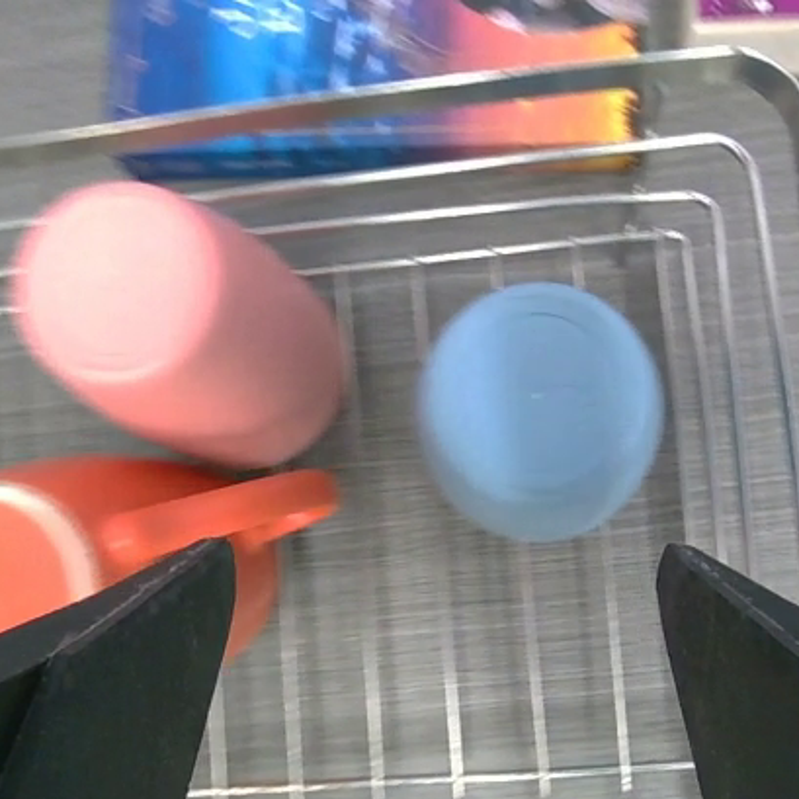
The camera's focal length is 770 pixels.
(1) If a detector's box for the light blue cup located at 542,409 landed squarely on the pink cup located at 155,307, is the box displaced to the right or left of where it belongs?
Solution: left
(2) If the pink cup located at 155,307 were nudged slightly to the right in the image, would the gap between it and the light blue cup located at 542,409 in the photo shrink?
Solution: yes
